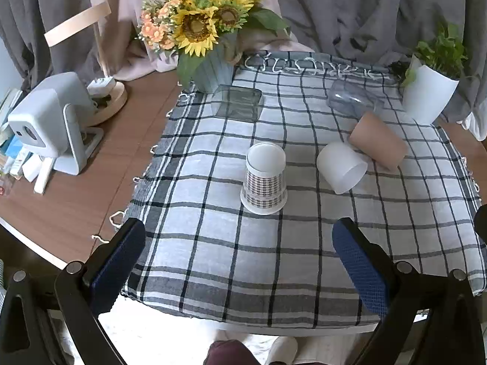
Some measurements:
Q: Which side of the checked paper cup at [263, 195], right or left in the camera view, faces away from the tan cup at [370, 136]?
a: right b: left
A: b
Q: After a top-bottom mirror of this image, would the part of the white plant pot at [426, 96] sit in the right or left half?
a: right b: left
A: a
